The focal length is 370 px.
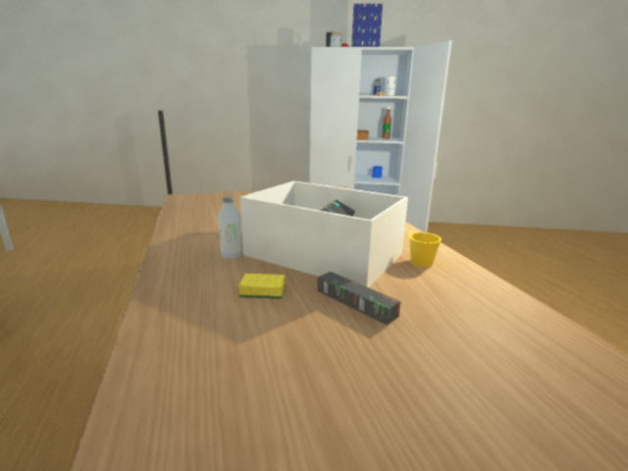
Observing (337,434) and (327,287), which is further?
(327,287)

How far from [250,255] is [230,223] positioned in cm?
11.1

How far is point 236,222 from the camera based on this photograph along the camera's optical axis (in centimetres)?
100.3

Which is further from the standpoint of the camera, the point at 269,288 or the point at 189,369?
the point at 269,288

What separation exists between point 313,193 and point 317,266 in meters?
0.32

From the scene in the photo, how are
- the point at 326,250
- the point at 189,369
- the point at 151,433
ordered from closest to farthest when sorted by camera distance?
the point at 151,433 → the point at 189,369 → the point at 326,250

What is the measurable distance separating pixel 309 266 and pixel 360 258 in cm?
14.8

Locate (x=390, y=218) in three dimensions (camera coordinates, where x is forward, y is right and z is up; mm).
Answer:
(921, 190, 43)

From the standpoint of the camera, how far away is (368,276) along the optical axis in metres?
0.86

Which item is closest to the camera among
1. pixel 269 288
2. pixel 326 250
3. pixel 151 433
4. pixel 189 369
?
pixel 151 433

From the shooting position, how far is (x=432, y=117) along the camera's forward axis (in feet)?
7.57

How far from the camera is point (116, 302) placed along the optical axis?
222.6cm

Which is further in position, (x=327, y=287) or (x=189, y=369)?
(x=327, y=287)

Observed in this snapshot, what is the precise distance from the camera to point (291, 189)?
1.19 metres

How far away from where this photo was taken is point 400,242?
104.9 centimetres

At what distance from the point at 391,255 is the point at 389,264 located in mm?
24

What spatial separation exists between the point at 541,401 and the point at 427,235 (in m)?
0.54

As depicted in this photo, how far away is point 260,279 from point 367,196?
422 mm

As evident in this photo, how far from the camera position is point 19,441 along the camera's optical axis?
1.32 m

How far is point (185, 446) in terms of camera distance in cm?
46.9

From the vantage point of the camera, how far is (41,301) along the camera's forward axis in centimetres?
222.1

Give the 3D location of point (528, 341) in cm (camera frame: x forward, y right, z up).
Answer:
(69.0, 40.1, -19.9)

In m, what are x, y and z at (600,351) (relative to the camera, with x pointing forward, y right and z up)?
(0.666, 0.517, -0.210)
